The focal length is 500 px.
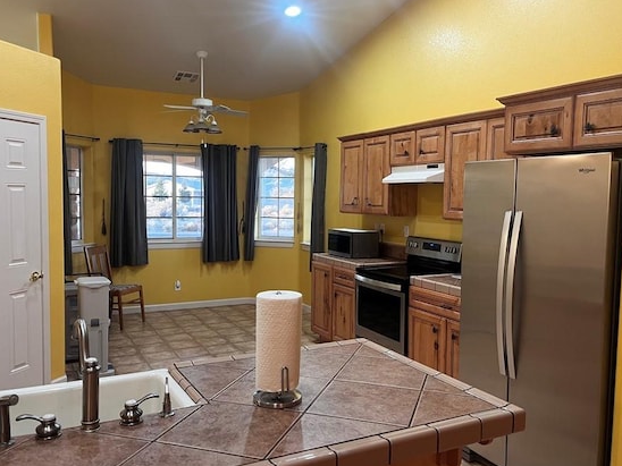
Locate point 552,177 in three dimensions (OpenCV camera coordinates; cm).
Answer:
(120, -28, 248)

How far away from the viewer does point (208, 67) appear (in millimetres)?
5937

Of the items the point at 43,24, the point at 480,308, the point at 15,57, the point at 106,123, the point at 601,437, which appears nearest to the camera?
the point at 601,437

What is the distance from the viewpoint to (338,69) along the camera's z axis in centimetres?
597

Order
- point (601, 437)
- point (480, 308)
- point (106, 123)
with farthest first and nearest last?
point (106, 123) > point (480, 308) > point (601, 437)

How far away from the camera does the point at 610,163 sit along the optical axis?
2228 mm

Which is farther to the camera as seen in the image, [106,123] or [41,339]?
[106,123]

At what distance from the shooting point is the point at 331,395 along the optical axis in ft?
5.10

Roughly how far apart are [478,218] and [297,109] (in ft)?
14.7

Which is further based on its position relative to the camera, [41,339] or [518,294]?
[41,339]

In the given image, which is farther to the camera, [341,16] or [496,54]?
[341,16]

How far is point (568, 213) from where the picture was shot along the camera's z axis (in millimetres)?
2417

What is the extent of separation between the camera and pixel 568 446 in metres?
2.44

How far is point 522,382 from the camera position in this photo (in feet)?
8.73

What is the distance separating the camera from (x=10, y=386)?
3701 mm

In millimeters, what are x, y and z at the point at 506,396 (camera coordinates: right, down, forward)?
(1077, 899, 2752)

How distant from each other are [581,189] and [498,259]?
0.58 m

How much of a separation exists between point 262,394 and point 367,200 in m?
3.65

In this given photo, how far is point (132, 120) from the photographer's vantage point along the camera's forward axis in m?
6.62

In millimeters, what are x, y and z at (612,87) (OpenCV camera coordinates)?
(1542, -743, 2554)

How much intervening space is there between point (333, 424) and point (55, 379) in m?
3.49

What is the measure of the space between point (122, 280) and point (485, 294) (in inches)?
201

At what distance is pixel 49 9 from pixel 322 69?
3.05 m
